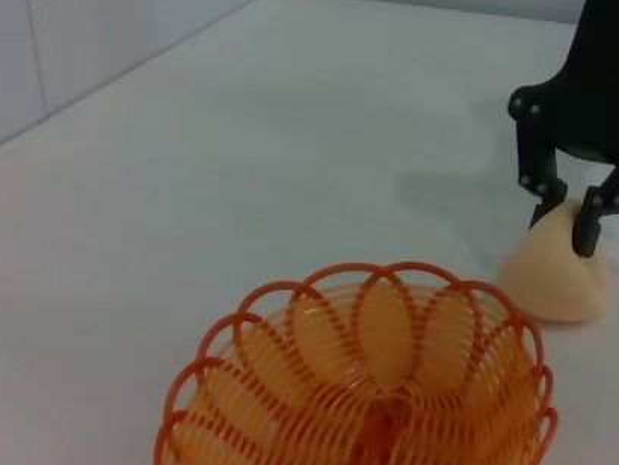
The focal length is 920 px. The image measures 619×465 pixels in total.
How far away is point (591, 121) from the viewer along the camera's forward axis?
16.69 inches

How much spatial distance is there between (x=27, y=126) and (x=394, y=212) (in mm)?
261

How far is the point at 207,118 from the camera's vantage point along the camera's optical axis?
0.656 meters

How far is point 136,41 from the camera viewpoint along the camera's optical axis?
2.366 ft

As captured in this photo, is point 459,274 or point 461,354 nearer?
point 461,354

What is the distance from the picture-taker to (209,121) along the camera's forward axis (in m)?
0.651

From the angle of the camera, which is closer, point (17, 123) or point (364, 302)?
point (364, 302)

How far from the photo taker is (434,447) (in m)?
0.353

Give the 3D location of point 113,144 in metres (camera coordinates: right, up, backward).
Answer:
(-0.129, 0.059, -0.617)

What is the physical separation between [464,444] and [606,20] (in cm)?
20.7

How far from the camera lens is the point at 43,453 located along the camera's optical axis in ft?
1.218

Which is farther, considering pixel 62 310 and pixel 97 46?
pixel 97 46

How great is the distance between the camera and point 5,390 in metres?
0.404

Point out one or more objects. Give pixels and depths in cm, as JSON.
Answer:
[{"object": "pastry", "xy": [560, 283], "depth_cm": 43.1}]

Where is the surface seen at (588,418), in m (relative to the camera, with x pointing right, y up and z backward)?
(0.118, -0.079, -0.388)

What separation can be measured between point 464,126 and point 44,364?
352mm

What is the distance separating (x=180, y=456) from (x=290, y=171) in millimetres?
301

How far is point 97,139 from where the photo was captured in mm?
624
